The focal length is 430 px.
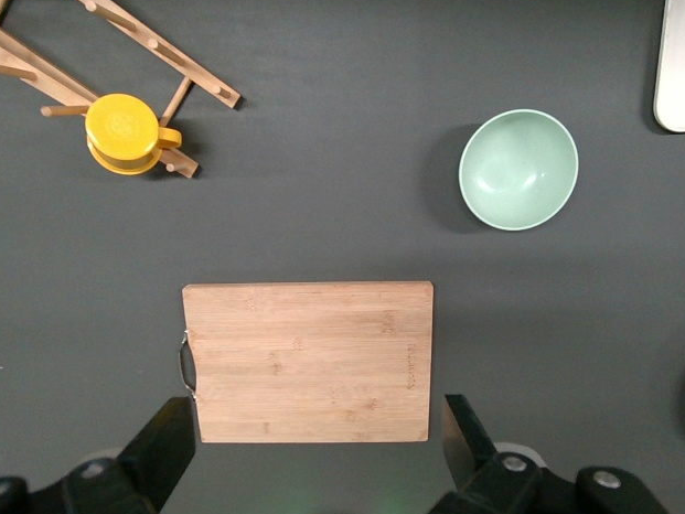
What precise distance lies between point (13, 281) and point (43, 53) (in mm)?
298

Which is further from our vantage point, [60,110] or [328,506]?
[328,506]

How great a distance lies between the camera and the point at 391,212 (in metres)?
0.548

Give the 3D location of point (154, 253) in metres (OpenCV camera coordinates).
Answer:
(-0.248, -0.005, 0.567)

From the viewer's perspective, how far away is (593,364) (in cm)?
58.9

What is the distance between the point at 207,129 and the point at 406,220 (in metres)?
0.272

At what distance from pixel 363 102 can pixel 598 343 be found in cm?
45.5

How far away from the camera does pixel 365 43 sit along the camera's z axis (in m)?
0.503

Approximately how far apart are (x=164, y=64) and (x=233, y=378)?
0.413 metres

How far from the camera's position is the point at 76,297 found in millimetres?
583

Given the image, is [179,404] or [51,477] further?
[51,477]

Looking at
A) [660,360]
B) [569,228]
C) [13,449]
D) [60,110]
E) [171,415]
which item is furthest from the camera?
[13,449]

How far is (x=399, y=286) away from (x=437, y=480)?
12.52 inches

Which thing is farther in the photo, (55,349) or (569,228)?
(55,349)

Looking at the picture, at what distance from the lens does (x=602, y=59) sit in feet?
1.644

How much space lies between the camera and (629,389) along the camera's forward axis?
0.597m

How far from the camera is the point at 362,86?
20.24 inches

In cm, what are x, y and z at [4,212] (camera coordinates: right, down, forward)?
(-44.1, -5.8, 55.8)

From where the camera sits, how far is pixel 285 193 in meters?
0.545

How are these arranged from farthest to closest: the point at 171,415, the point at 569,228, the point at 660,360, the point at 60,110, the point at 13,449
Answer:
the point at 13,449 → the point at 660,360 → the point at 569,228 → the point at 60,110 → the point at 171,415

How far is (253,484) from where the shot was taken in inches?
25.48

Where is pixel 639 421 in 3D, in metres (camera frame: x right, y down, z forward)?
(0.431, 0.240, 0.609)

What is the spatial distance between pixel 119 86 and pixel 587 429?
784 mm
